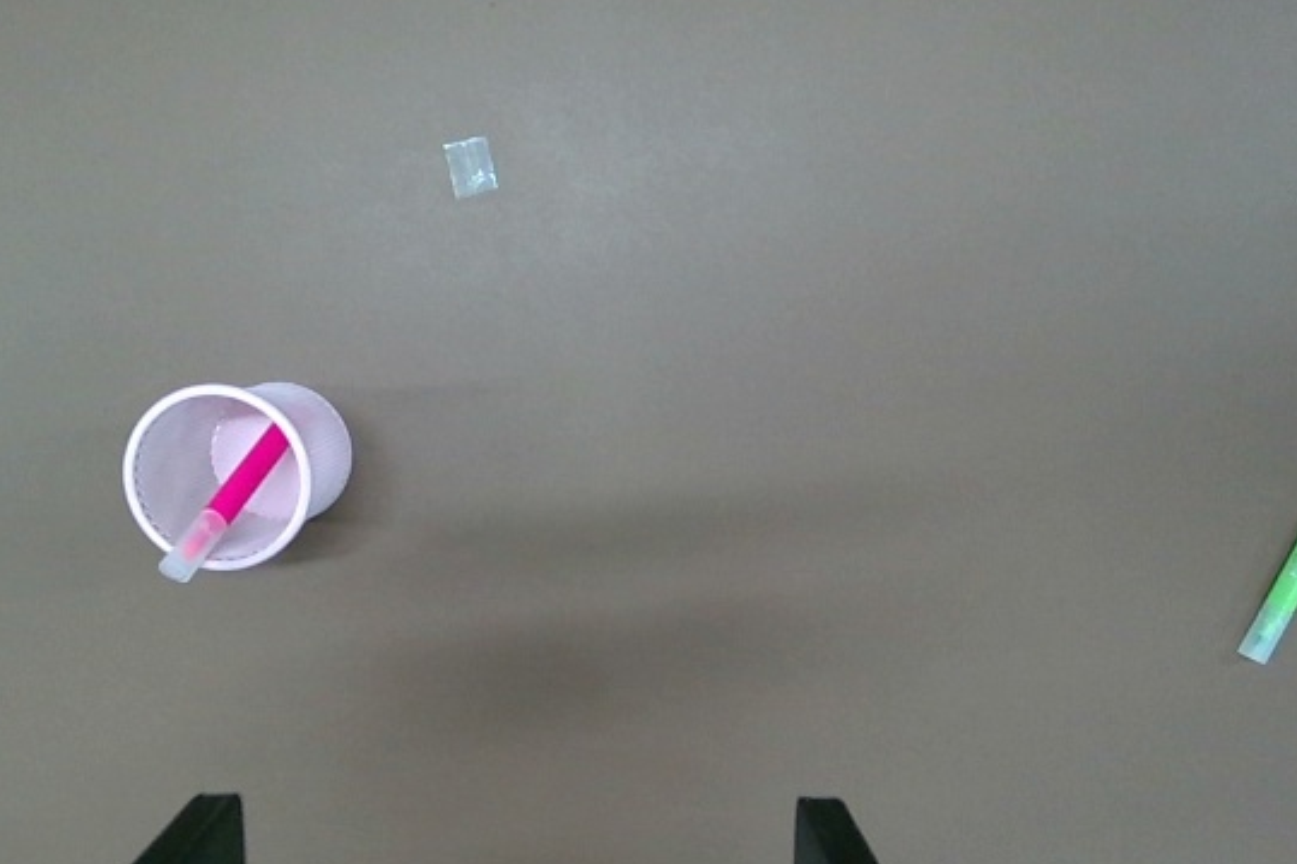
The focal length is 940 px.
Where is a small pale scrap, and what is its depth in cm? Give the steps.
Location: (470, 167)
Endpoints: (464, 141), (478, 197)
Span in pixels = √((478 − 464)² + (197 − 141)²) = 58 px
Real span ≈ 3.1 cm
Depth = focal length × real span / span in pixels = 940 × 3.1 / 58 = 50.2 cm
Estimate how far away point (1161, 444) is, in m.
0.542
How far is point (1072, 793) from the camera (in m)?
0.577
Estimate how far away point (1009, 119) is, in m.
0.513
